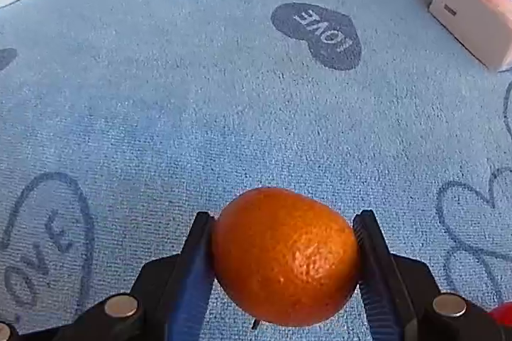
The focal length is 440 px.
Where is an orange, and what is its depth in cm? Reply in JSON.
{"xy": [287, 259], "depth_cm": 9.7}
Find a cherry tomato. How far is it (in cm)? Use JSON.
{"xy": [511, 313], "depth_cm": 14.4}
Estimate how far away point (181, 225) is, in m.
0.170
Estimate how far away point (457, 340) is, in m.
0.065
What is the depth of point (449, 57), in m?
0.317
